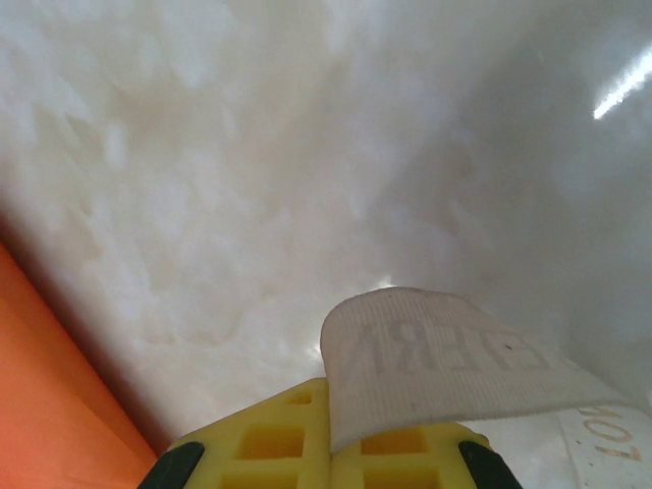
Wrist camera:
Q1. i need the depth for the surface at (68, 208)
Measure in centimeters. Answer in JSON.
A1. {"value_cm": 17.3}

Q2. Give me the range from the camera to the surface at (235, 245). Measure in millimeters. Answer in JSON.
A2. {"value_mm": 142}

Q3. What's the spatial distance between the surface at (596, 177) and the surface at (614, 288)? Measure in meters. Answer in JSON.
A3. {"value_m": 0.028}

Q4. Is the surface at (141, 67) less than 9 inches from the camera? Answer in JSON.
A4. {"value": true}

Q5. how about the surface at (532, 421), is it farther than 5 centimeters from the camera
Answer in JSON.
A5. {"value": true}

